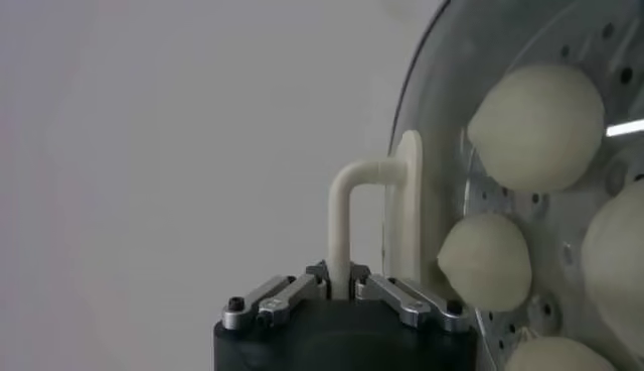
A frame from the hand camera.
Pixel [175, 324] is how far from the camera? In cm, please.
47.0
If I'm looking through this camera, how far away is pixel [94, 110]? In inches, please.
19.8
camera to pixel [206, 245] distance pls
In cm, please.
48.5
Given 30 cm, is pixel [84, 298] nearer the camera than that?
no
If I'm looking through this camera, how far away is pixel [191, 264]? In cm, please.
48.1
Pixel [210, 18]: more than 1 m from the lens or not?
no
